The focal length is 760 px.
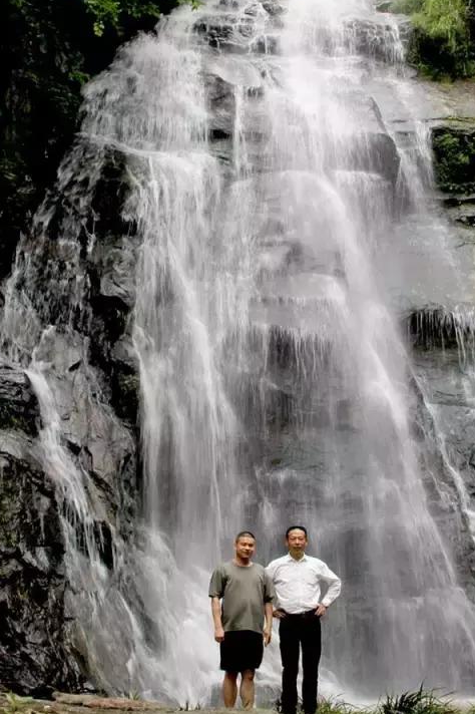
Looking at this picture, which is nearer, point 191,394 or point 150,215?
point 191,394

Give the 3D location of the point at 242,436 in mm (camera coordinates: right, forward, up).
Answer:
(56, 9471, -984)

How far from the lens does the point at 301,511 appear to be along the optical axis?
347 inches

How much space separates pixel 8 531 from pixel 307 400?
4.58m

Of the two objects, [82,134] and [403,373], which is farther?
[82,134]

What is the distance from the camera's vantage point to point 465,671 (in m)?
7.62

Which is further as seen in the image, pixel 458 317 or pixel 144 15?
pixel 144 15

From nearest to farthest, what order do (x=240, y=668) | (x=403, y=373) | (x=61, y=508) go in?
(x=240, y=668), (x=61, y=508), (x=403, y=373)

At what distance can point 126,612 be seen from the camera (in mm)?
7002

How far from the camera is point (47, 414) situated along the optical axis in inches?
308

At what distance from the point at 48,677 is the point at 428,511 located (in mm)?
4818

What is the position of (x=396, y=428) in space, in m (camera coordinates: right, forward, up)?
(2.01, 9.61, -0.90)

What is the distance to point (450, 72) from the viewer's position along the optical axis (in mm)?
14995

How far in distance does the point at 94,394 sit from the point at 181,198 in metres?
4.17

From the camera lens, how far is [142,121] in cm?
1329

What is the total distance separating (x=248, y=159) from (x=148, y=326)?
417 cm

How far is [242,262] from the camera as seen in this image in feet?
36.8

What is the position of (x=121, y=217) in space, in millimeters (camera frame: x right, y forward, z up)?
(-1708, 11048, 2063)

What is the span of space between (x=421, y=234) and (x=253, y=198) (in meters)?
2.81

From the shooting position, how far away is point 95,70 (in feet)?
48.6

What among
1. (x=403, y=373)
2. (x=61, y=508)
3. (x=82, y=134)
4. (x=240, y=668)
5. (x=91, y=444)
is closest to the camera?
(x=240, y=668)

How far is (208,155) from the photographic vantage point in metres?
12.6

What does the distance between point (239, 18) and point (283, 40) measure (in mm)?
1646
